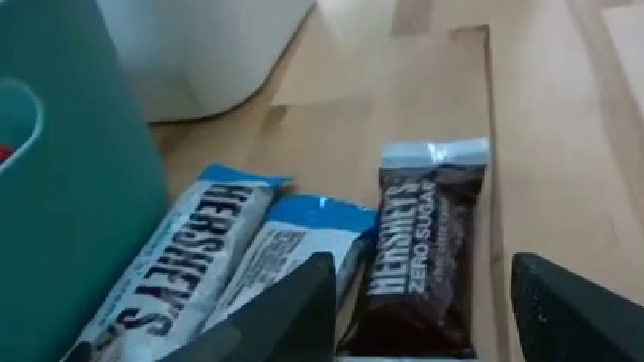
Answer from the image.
Q1. Am I, at my fingertips, closer than 6 centimetres to the teal basket seen at x=10, y=211?
A1. No.

Q2. Am I, at my fingertips, closer than 2 centimetres to the dark bar seen at x=419, y=270?
A2. Yes.

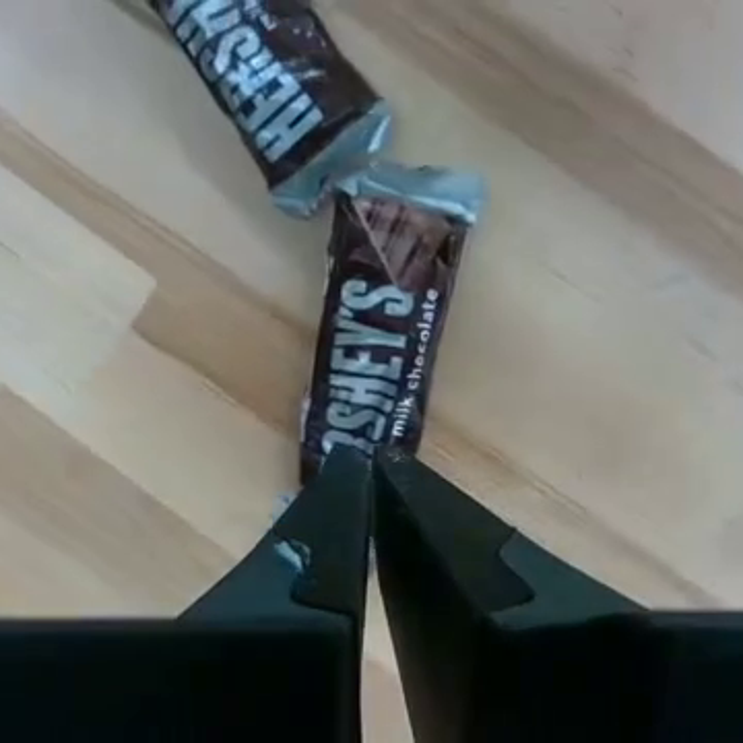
Q3. Am I, at my fingertips, closer than 2 centimetres to the dark brown candy bar seen at x=374, y=341?
A3. No.

